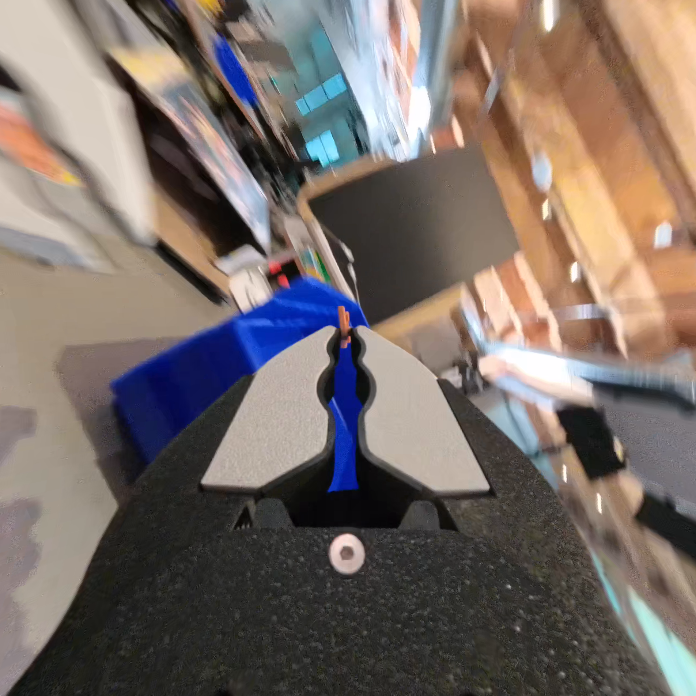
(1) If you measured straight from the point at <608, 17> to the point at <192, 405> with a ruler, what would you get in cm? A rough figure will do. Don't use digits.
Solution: Three hundred eighty-six centimetres.
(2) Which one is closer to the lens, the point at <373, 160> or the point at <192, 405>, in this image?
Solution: The point at <192, 405>.
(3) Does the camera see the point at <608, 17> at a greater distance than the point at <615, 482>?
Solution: Nope.
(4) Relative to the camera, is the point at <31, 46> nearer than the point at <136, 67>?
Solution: Yep.
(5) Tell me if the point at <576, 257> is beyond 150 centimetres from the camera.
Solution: Yep.
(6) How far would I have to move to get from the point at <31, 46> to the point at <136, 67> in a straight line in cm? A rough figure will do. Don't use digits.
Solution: Thirty-six centimetres.
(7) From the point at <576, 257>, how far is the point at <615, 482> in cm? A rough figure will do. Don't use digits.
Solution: Three hundred seventy-seven centimetres.
